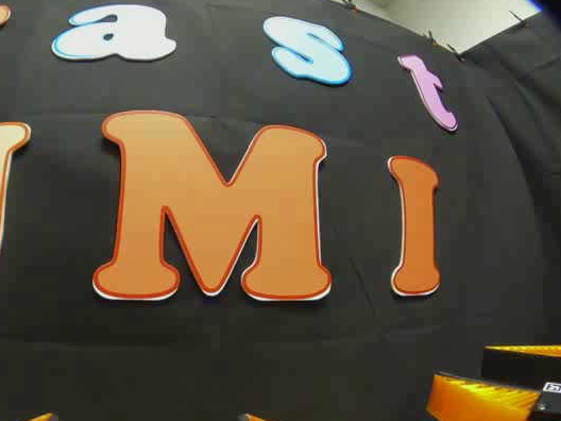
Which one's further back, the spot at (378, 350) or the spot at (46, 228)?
The spot at (378, 350).
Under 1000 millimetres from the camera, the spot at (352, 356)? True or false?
True.
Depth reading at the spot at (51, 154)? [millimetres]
349 millimetres.
